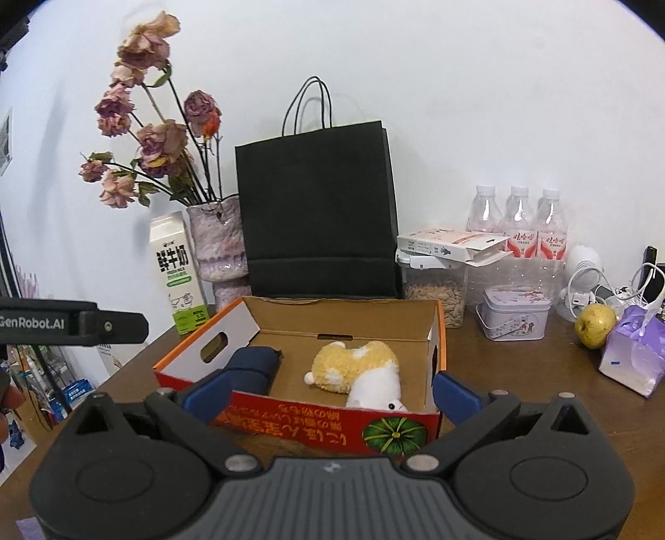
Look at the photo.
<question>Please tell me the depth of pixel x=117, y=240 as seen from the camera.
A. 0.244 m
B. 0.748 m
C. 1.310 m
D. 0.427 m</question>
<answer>B</answer>
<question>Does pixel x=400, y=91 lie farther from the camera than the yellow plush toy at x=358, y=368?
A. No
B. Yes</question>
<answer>B</answer>
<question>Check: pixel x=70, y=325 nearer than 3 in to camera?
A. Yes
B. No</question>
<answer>B</answer>
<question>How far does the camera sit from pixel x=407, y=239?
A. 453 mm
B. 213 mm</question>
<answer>A</answer>
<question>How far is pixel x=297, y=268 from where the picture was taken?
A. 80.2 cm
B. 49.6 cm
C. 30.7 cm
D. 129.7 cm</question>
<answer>B</answer>
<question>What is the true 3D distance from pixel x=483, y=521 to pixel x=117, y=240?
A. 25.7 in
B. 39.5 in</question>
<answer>B</answer>
